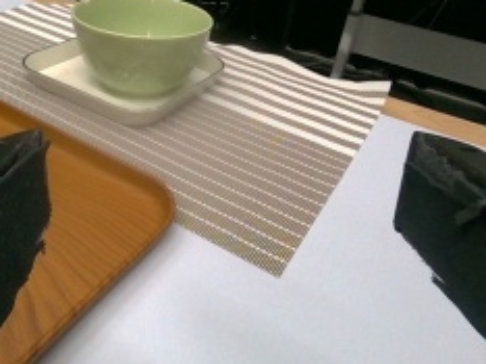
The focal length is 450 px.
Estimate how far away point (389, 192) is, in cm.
31.7
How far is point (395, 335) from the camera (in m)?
0.22
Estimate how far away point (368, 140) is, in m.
0.38
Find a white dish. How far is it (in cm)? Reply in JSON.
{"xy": [106, 102], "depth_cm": 36.1}
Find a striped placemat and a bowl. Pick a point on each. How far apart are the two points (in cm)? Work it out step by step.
Striped placemat: at (250, 152), depth: about 34.4 cm
Bowl: at (140, 40), depth: about 34.1 cm
Gap across the image: about 11.9 cm
Depth gap = 34.4 - 34.1 = 0.3 cm
Straight-line distance = sqrt(gap across the image^2 + depth gap^2) = sqrt(11.9^2 + 0.3^2) = 11.9 cm
